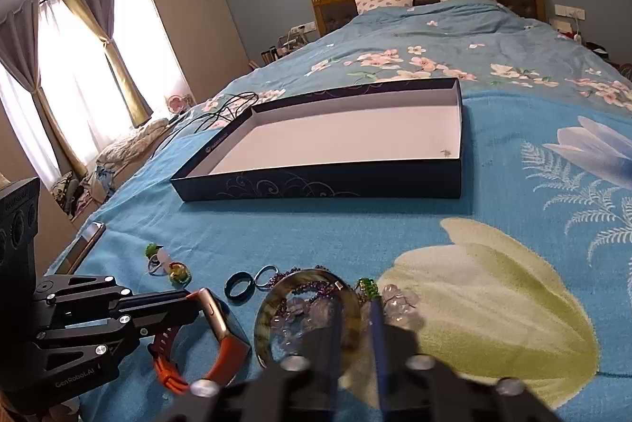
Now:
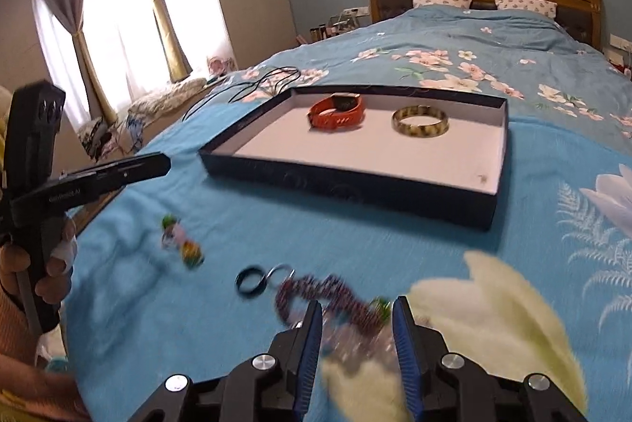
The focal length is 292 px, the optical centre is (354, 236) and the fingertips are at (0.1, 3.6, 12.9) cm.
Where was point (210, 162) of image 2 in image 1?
[184, 189]
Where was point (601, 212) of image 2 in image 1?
[568, 161]
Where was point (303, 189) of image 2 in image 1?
[276, 195]
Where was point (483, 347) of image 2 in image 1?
[476, 302]
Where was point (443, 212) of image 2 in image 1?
[412, 187]
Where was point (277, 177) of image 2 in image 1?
[250, 188]
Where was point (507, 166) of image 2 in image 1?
[467, 136]
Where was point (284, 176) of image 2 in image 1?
[256, 185]
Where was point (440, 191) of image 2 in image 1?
[406, 169]
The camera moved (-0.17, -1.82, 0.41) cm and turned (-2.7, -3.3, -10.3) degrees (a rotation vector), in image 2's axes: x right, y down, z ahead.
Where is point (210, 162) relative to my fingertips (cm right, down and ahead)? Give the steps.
Match in image 1: (184, 189)
Lens distortion: too large to triangulate
Estimated depth ≈ 28.0 cm
Right of the camera ≈ -15.5 cm
Down from the camera ≈ -7.9 cm
From the fingertips = (right, down, depth) − fingertips = (-15.5, -7.9, 28.0) − (0.1, 3.6, 12.9) = (-15.6, -11.5, 15.1) cm
Between the fingers? no
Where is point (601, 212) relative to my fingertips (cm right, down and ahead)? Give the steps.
Match in image 1: (568, 161)
Lens distortion: too large to triangulate
Estimated depth ≈ 17.4 cm
Right of the camera ≈ 20.2 cm
Down from the camera ≈ -1.9 cm
From the fingertips = (right, down, depth) − fingertips = (20.2, -1.9, 17.4) − (0.1, 3.6, 12.9) = (20.1, -5.5, 4.5) cm
Between the fingers? no
